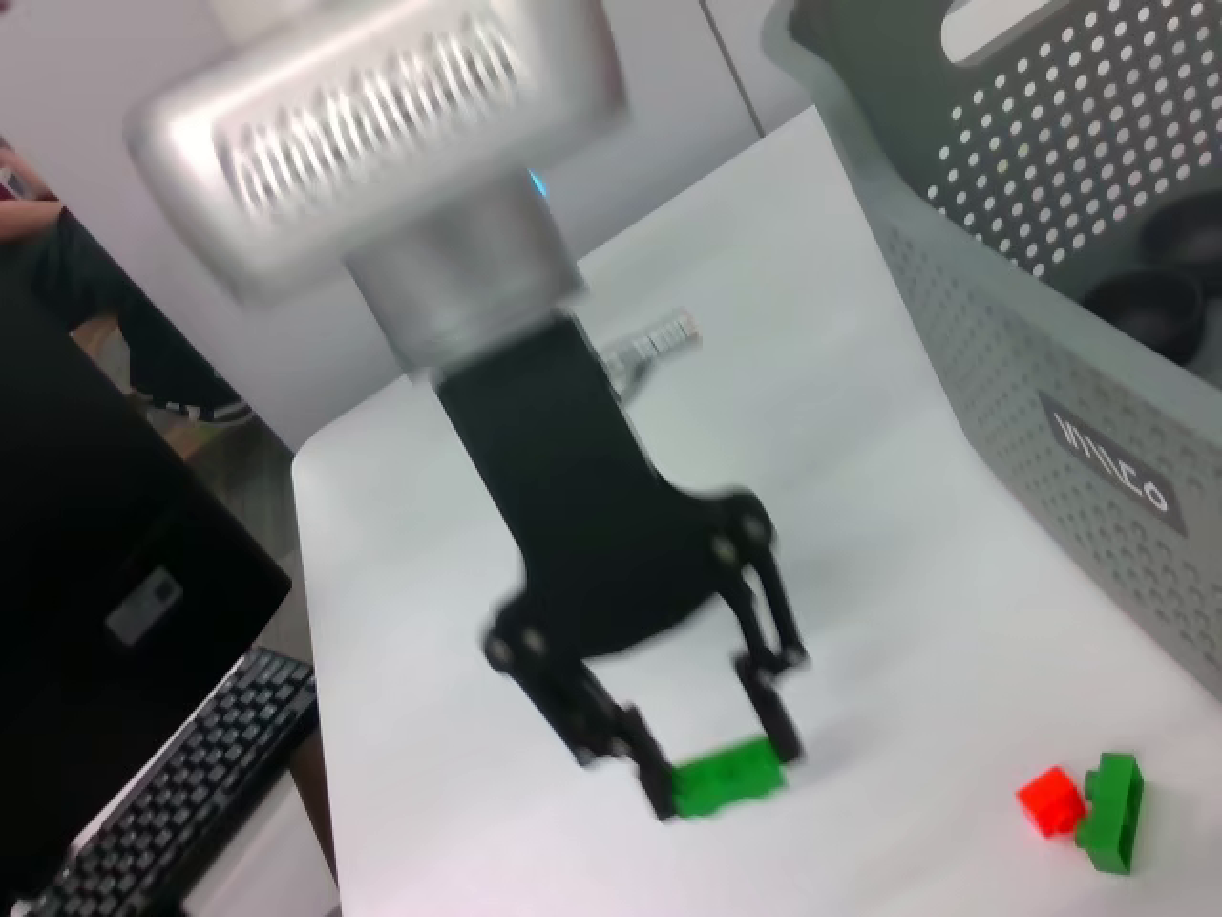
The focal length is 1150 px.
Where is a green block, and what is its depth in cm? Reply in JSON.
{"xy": [728, 778], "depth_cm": 37.6}
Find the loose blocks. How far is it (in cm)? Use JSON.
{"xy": [1079, 807], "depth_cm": 34.3}
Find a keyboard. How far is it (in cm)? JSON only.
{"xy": [172, 803], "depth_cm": 85.0}
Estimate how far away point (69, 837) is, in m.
0.786
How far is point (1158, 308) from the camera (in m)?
0.460
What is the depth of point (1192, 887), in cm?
32.2
